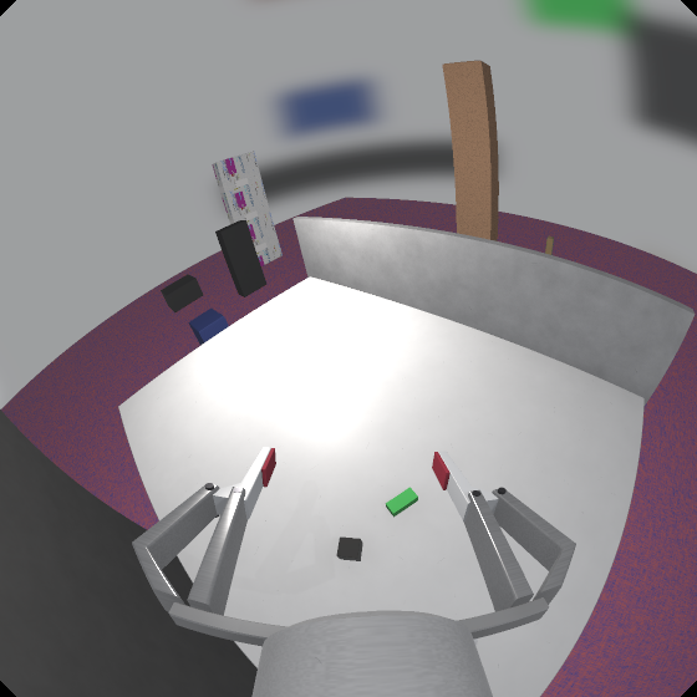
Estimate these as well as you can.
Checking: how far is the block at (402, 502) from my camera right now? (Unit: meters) Maybe 0.364 m.
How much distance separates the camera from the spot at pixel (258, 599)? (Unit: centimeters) Roughly 28.8 cm.
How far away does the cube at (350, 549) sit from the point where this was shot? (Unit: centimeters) It's about 31.5 cm away.
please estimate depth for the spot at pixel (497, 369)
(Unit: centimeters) That's 53.8 cm.
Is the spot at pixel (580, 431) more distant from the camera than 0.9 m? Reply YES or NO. NO
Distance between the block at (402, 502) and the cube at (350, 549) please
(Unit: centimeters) That's roughly 9.6 cm.
